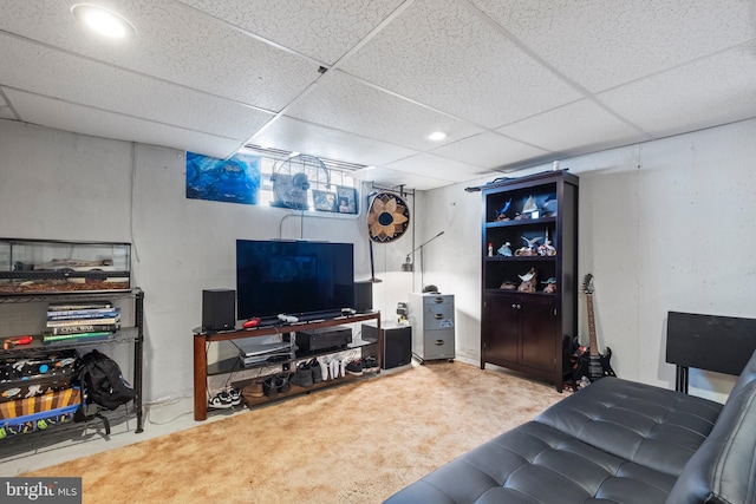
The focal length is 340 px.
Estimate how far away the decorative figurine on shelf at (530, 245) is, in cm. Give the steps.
Edge pixels: (514, 255), (542, 237)
Physical size ≈ 35.0 cm
Apparent size = √((542 − 514)² + (255 − 237)²) = 33 px
Distance = focal length × physical size ÷ apparent size = 340 × 35.0 ÷ 33 = 360.6 cm
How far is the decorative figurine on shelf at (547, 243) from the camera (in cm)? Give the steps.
Edge pixels: (544, 230), (554, 256)
Physical size ≈ 27.5 cm
Apparent size = √((554 − 544)² + (256 − 230)²) = 28 px
Distance = focal length × physical size ÷ apparent size = 340 × 27.5 ÷ 28 = 333.9 cm
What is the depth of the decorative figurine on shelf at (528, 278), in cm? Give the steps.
Edge pixels: (532, 267), (532, 292)
Physical size ≈ 26.4 cm
Apparent size = 292 − 267 = 25 px
Distance = focal length × physical size ÷ apparent size = 340 × 26.4 ÷ 25 = 359.0 cm
